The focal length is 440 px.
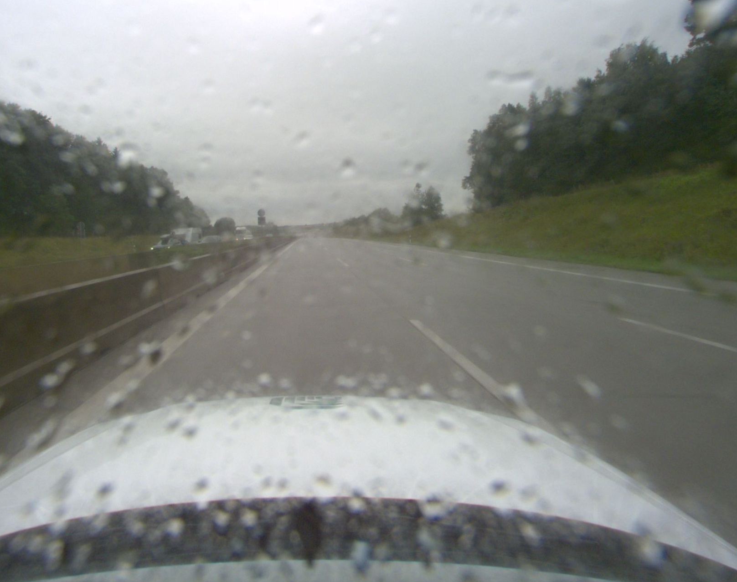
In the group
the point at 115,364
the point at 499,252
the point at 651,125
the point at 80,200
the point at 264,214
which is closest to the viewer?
the point at 115,364

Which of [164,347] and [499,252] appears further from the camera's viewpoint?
[499,252]

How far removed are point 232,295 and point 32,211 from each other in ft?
229

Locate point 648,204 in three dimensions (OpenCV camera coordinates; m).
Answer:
(16.65, -5.43, 29.45)

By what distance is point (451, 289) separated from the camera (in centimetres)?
1200

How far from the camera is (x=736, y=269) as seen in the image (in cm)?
1505

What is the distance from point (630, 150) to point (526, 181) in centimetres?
1557

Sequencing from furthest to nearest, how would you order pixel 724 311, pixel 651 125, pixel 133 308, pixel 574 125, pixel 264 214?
pixel 574 125
pixel 651 125
pixel 264 214
pixel 724 311
pixel 133 308

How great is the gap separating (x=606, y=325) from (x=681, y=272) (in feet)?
34.3

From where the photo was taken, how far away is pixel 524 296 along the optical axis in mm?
10643

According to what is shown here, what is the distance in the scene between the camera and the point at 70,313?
464 centimetres

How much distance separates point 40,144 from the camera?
210ft

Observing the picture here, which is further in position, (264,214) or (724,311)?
(264,214)

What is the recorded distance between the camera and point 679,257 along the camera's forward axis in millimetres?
20798

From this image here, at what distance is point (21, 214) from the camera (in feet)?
200

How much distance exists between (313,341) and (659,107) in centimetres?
5279

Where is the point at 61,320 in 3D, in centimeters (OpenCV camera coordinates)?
(-337, 34, 445)

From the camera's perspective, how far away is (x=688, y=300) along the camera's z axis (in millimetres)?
10441

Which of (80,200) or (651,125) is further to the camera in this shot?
(80,200)

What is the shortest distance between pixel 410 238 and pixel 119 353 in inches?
1967

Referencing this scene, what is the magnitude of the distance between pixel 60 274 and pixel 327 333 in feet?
22.3

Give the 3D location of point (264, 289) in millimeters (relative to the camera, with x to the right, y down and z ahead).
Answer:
(-2867, -51, 11697)

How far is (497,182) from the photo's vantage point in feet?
229
